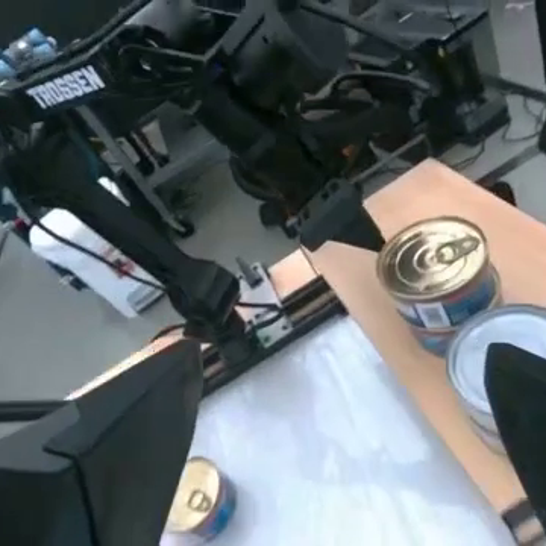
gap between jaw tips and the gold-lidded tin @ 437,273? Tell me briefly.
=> 274 mm away.
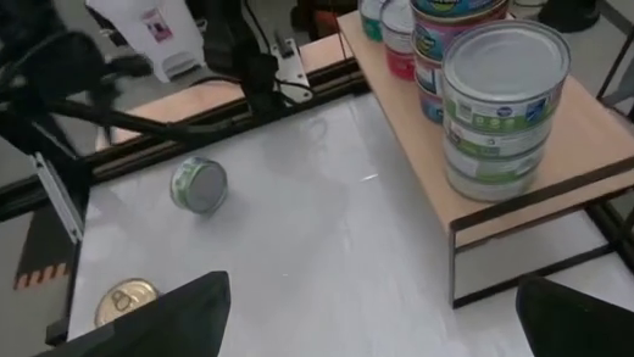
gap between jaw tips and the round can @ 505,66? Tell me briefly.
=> 233 mm away.
